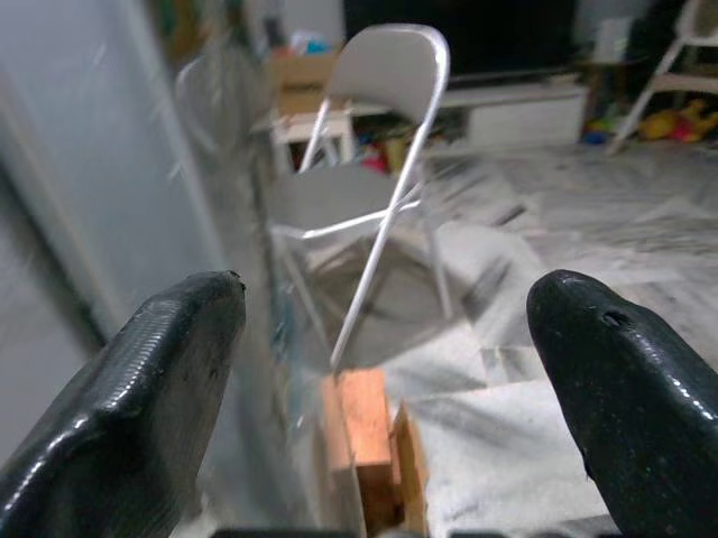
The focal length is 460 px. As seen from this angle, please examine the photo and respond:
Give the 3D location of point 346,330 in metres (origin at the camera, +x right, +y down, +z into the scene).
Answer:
(-0.038, 0.138, 1.048)

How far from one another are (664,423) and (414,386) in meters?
1.071

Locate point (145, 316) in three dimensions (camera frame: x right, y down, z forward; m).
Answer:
(-0.035, 0.008, 0.074)

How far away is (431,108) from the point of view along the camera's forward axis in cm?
91.5

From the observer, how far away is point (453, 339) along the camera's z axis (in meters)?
1.219

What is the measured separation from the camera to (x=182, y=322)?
0.071m

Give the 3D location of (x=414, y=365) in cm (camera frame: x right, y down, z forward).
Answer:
(13.1, 24.3, 115.3)

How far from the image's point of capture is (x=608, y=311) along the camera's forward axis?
7.5 cm

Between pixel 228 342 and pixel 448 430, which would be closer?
pixel 228 342

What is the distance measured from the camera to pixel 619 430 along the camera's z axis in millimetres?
71

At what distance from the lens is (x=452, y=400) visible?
1055 mm

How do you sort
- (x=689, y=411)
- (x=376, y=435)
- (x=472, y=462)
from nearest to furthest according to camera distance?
(x=689, y=411), (x=376, y=435), (x=472, y=462)

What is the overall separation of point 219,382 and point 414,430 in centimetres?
93.9

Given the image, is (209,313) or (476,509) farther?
(476,509)

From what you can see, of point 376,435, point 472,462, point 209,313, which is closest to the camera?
point 209,313

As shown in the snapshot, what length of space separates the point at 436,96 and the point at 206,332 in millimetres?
916

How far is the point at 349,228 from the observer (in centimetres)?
96.8

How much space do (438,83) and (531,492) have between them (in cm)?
81.7

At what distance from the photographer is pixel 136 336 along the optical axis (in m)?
0.068

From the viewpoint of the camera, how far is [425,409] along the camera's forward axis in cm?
104.0

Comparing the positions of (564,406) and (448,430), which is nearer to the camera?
(564,406)

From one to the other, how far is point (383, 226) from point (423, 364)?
1.264ft

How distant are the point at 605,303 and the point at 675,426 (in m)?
0.022
